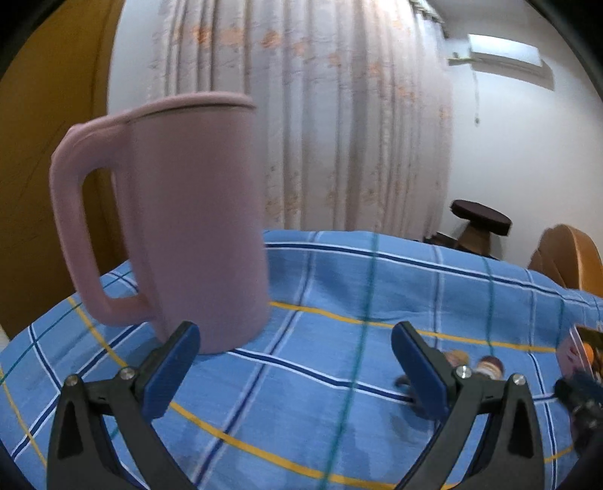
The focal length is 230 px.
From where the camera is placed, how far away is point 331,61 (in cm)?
76.1

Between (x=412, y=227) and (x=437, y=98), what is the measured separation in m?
1.240

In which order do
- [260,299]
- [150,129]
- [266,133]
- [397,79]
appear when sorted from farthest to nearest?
1. [397,79]
2. [266,133]
3. [260,299]
4. [150,129]

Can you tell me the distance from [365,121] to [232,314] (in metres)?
1.190

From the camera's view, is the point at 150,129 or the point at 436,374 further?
the point at 150,129

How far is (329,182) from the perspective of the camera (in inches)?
41.42

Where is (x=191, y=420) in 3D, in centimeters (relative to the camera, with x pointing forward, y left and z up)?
(12.8, 7.7, -12.1)

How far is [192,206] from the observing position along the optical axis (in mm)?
141

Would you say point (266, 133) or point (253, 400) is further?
point (266, 133)

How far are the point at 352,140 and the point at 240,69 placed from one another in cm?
68.6

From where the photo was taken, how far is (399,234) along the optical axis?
1.682 m

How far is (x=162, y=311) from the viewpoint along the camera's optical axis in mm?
168

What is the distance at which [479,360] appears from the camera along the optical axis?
0.537 ft

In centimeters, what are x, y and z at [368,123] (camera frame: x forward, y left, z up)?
(100.5, -38.2, 69.8)

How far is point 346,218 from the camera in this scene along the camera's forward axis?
1260mm

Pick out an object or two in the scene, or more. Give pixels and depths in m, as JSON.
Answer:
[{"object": "tall pink plastic jug", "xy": [196, 222], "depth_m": 0.146}]

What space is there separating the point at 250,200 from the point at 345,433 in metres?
0.190

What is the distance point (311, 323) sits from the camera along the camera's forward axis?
230 millimetres
